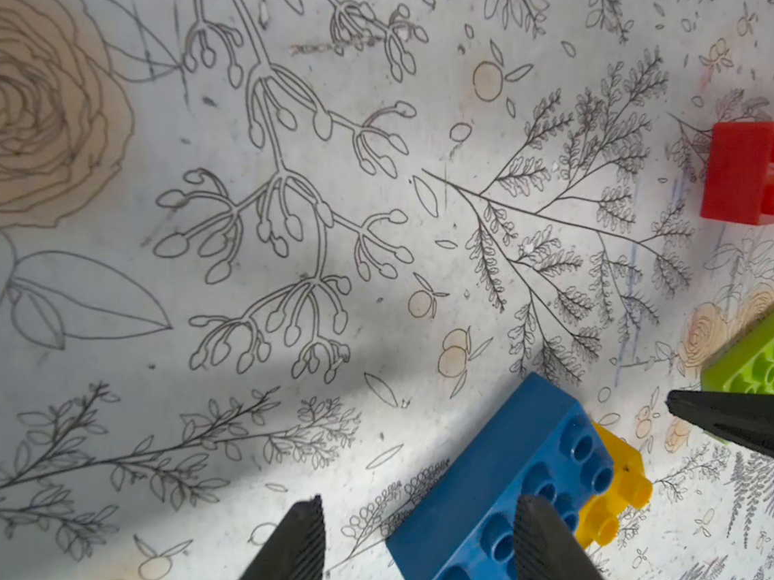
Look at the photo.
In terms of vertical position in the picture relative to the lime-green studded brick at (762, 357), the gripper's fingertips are further down.
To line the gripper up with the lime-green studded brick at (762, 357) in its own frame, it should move 147 millimetres right and 35 millimetres down.
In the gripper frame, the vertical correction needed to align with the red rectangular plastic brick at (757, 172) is 43 millimetres up.
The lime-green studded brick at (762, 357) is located 177 millimetres from the end effector's fingertips.
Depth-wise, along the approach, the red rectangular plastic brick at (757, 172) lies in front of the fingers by 83 millimetres.
